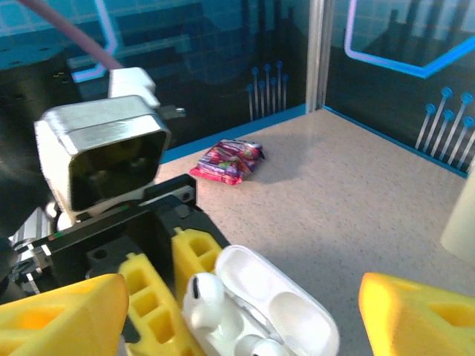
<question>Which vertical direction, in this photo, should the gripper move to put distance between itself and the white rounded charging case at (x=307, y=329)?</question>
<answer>up</answer>
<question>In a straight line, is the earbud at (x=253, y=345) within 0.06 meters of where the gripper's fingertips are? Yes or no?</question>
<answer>yes</answer>
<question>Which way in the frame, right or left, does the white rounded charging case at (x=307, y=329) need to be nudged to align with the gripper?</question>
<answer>left</answer>
